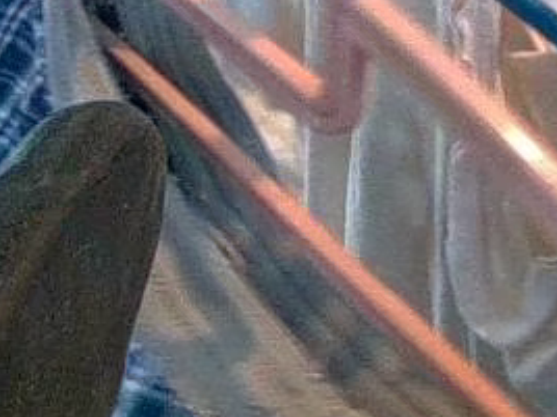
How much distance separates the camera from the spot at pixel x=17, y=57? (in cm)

26.4 centimeters or so.

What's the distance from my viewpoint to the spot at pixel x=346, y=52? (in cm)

The spot at pixel x=346, y=52 sits about 19.4 centimeters away.

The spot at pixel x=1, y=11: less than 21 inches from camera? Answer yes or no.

yes

